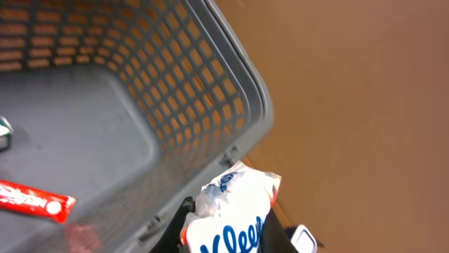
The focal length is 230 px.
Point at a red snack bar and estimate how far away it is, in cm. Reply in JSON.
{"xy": [25, 199], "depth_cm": 28.0}
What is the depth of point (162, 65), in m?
0.406
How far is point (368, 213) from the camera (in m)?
0.603
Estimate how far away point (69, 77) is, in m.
0.383
